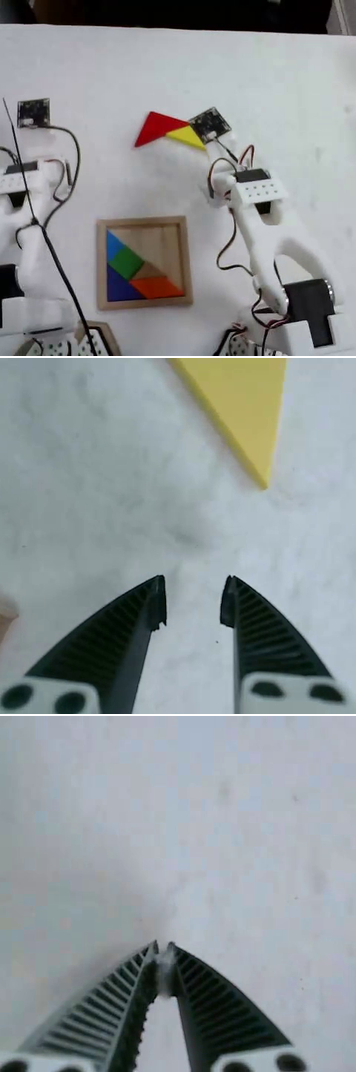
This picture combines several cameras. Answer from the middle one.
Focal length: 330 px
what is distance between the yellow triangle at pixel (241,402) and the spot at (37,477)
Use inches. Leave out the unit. 3.5
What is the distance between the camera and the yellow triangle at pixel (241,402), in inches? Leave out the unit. 5.6
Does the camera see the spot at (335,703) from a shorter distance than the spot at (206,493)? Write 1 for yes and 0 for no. 1
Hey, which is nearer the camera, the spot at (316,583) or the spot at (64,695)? spot at (64,695)
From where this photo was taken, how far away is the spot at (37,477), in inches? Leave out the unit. 5.4
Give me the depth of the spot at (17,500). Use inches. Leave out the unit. 5.3
